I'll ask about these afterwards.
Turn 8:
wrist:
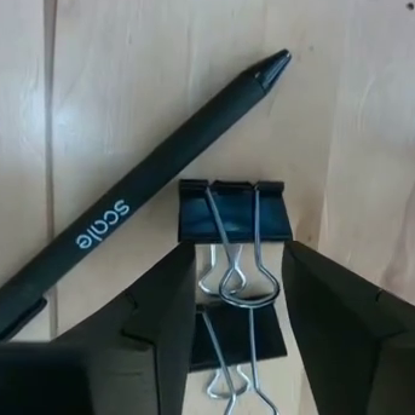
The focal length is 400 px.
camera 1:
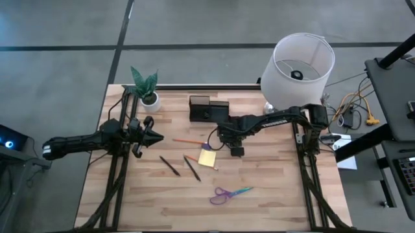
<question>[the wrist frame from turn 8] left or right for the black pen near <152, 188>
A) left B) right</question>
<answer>A) left</answer>
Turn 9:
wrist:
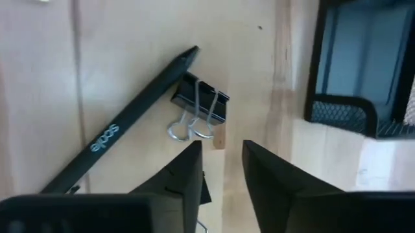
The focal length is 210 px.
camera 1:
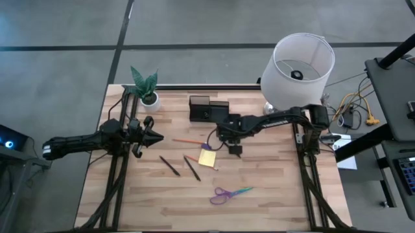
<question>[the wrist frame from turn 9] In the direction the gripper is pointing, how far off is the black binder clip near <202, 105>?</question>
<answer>27 millimeters</answer>
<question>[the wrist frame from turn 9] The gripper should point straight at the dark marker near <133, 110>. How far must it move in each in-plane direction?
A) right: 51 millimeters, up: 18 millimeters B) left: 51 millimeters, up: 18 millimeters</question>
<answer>B) left: 51 millimeters, up: 18 millimeters</answer>
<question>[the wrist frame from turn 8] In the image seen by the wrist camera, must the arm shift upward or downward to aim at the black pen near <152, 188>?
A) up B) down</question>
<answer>A) up</answer>
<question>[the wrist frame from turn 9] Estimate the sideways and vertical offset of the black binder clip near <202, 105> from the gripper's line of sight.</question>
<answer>left: 13 millimeters, up: 16 millimeters</answer>
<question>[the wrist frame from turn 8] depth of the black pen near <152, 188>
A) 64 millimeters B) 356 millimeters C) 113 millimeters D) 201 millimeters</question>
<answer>C) 113 millimeters</answer>
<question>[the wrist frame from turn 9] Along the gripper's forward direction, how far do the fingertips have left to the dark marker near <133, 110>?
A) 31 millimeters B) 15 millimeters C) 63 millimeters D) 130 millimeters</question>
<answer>B) 15 millimeters</answer>
